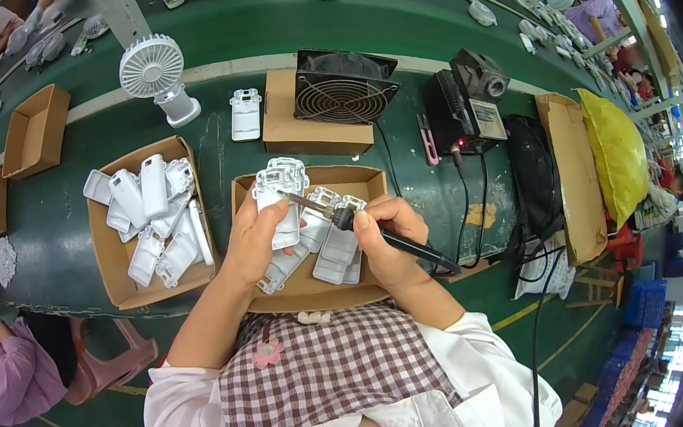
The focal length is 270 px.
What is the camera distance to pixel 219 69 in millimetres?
397

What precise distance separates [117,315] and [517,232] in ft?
2.721

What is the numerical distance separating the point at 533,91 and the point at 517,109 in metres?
0.154

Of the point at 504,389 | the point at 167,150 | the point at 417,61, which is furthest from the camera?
the point at 417,61

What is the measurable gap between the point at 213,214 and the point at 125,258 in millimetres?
179

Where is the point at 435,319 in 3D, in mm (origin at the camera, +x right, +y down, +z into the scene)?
(139, 152, 345)

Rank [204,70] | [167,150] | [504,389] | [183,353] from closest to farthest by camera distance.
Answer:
[504,389], [183,353], [167,150], [204,70]

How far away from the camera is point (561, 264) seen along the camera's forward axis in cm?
124.9

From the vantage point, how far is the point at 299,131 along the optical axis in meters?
0.367

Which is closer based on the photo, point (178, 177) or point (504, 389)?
point (504, 389)

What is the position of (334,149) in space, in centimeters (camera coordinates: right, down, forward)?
(-1.0, -10.3, 42.2)

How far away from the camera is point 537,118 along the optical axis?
569mm

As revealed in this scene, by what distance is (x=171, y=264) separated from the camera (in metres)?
0.343

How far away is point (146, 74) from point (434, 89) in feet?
1.575

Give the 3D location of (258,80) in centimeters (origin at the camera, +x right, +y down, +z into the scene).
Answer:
(-14.0, -23.2, 40.4)

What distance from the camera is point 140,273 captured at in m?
0.324

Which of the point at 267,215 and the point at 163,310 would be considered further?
the point at 163,310

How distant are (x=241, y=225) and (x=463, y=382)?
29.1cm

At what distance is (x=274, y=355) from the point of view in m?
0.245

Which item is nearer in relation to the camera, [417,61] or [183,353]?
[183,353]

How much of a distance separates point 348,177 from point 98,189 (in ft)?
1.295

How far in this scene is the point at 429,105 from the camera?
46.9 centimetres

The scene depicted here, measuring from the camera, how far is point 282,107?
0.368 metres
